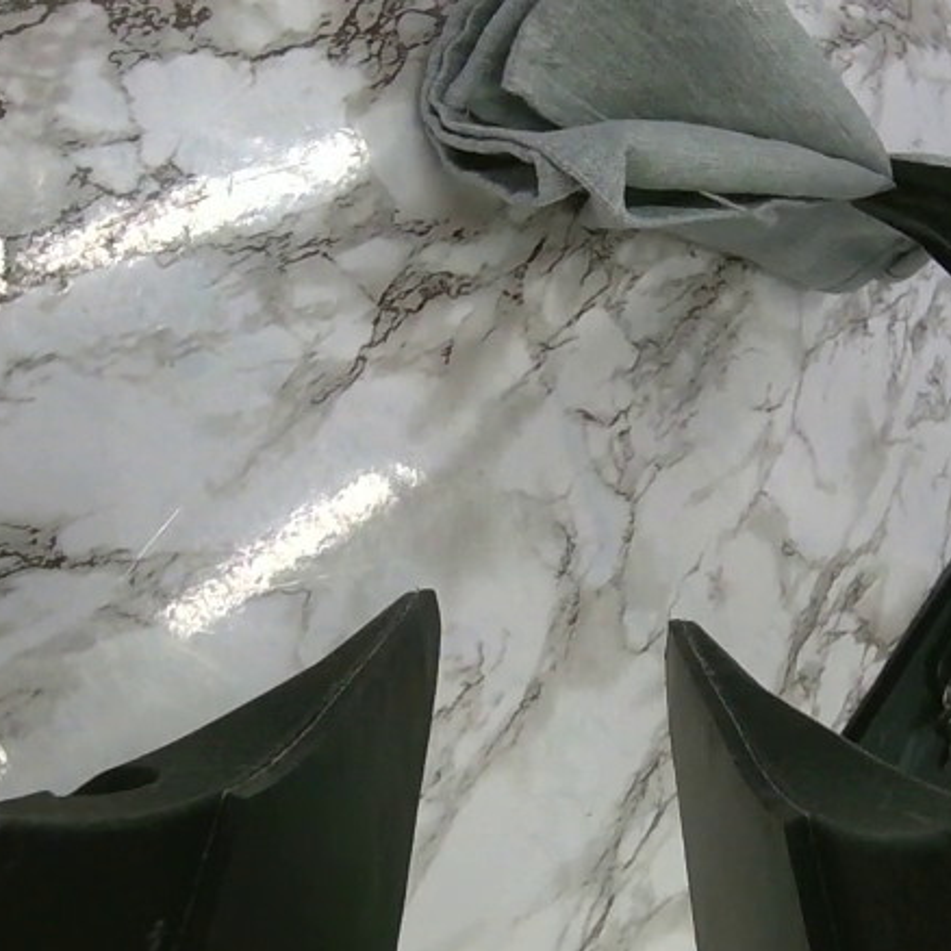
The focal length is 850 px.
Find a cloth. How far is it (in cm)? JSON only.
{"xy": [698, 120], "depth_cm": 26.4}
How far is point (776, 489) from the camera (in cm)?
40.1
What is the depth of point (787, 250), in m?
0.353
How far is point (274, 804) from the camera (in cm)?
7.5
